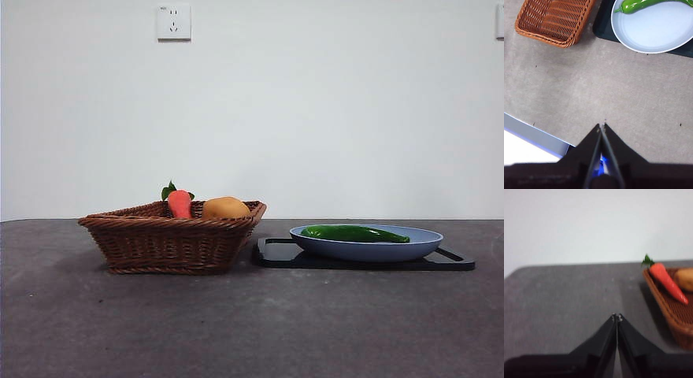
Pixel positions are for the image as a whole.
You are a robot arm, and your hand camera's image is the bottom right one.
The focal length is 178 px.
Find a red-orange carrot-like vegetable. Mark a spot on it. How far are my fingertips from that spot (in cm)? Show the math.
Where the fingertips would meet: at (616, 319), depth ≈ 13.3 cm
Red-orange carrot-like vegetable: at (669, 281), depth ≈ 44.7 cm
Forward = object depth - fingertip depth = 44.7 - 13.3 = 31.4 cm
Right of the fingertips ≈ 13.1 cm
Down from the fingertips ≈ -3.3 cm
Distance = √(forward² + right² + down²) = √(31.4² + 13.1² + (-3.3)²) = 34.2 cm
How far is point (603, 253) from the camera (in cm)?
73.9
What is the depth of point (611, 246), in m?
0.73
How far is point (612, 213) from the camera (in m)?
0.68
